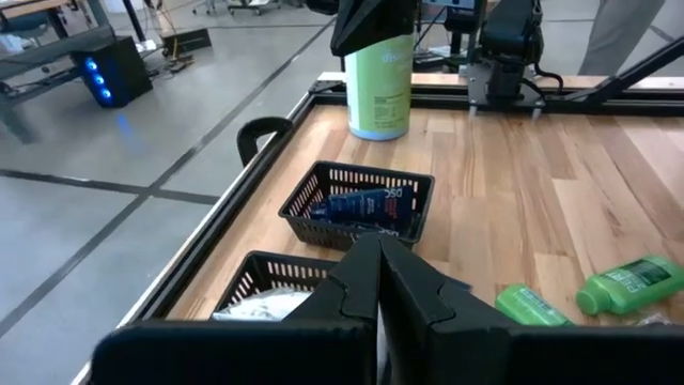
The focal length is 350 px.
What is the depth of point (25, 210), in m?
2.017
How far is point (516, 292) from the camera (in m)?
0.311
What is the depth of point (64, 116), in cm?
308.9
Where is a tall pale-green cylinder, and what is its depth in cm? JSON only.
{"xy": [378, 65], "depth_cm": 50.8}
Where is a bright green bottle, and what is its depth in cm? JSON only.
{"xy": [618, 290], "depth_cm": 30.3}
